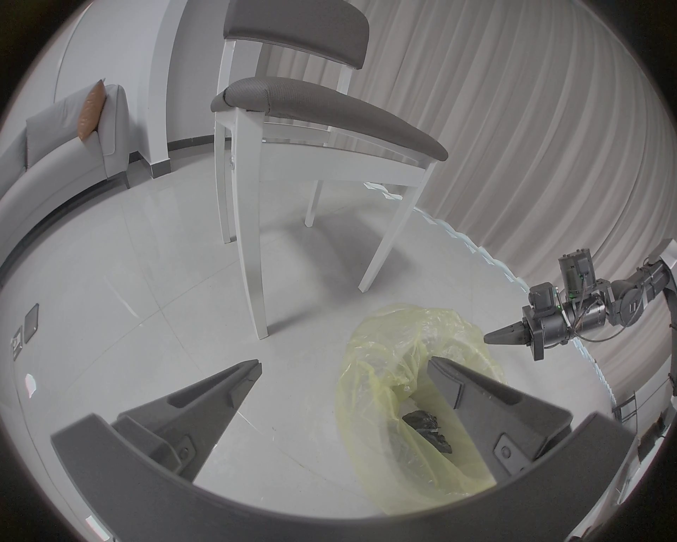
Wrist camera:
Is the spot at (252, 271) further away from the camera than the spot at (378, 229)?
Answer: No.
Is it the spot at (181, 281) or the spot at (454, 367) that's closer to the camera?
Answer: It looks like the spot at (454, 367) is nearer.
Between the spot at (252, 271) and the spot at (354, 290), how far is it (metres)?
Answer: Roughly 0.376 m in a straight line.
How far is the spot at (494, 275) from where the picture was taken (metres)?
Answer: I'd say 0.974 m.
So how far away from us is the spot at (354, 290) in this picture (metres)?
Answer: Estimated at 0.573 m.
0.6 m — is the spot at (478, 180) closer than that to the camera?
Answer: No.
